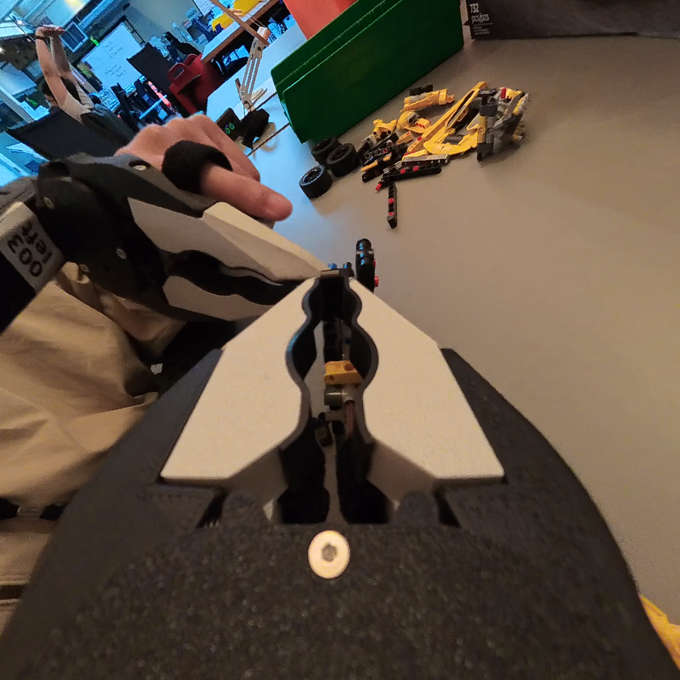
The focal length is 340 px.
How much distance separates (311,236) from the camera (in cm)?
41.9

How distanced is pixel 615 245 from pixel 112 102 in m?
6.102

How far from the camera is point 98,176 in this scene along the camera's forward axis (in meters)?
0.151

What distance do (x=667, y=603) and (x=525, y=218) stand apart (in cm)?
24.1

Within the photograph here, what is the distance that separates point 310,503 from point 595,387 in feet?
0.606

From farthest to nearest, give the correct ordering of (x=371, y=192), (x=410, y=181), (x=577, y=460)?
(x=371, y=192)
(x=410, y=181)
(x=577, y=460)

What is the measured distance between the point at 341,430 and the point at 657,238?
23.1cm

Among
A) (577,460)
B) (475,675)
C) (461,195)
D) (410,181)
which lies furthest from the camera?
(410,181)

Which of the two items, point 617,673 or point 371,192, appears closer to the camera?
point 617,673

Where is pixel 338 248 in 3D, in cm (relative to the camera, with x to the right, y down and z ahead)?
(-0.2, -10.4, 37.9)

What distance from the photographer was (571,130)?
297 millimetres

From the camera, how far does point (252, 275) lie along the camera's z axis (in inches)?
7.20

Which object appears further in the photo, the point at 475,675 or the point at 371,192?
the point at 371,192

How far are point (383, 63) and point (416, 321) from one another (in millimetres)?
439

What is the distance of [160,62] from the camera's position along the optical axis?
2582 millimetres

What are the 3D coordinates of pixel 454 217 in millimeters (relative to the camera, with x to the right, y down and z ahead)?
(107, -115, 313)

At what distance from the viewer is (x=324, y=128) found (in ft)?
1.710

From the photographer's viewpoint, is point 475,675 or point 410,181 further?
point 410,181

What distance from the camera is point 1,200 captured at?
16.5cm

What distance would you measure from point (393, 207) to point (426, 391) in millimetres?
311

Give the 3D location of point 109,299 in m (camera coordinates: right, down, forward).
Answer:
(-0.248, -0.044, 0.362)

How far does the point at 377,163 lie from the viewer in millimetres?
408

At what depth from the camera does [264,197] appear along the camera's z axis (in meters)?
0.173
